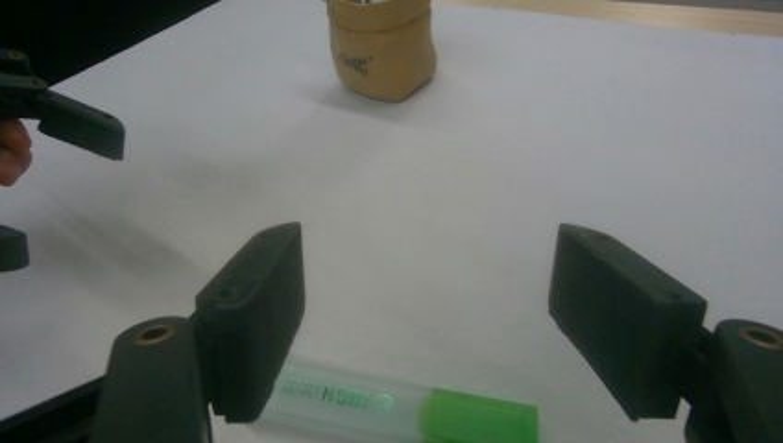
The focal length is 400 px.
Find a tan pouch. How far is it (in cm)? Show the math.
Position in the image: (385, 59)
Endpoints: (331, 50), (434, 50)
Size in pixels = 434 − 331 = 103 px
Real size ≈ 8.1 cm
Distance from the camera = focal length × real size / size in pixels = 400 × 8.1 / 103 = 31.5 cm
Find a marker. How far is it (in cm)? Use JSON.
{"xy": [357, 408], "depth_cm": 16.8}
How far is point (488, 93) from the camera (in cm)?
31.3
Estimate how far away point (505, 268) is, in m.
0.204
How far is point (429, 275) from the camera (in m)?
0.208
